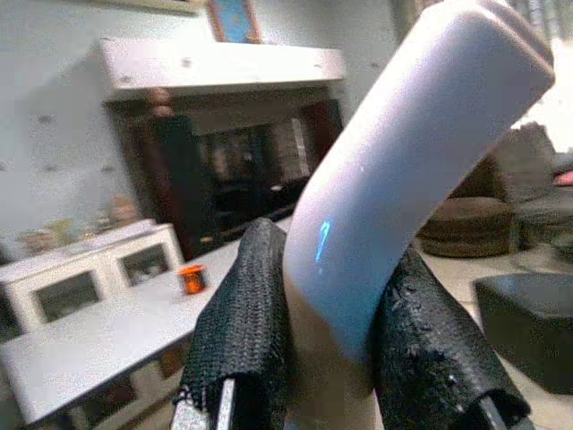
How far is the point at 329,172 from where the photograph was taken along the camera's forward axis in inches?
2.88

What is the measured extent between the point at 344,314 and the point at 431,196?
27 mm

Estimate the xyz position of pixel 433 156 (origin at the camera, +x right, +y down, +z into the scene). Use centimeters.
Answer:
(2.6, -1.0, 6.4)

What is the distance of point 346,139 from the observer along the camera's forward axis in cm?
7.3

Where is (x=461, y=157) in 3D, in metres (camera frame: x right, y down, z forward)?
(0.032, -0.010, 0.066)

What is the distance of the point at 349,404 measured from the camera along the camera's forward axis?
7.6 centimetres

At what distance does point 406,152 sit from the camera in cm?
6.4

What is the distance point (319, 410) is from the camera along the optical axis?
77 millimetres

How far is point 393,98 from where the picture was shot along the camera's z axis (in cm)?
6.5

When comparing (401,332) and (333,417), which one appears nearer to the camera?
(401,332)

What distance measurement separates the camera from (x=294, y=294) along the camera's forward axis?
2.80 inches

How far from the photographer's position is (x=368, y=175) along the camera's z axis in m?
0.066

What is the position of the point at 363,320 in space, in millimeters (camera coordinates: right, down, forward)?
(14, 20, 67)

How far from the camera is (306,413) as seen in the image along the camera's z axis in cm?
7.8

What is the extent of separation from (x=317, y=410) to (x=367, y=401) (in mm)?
11
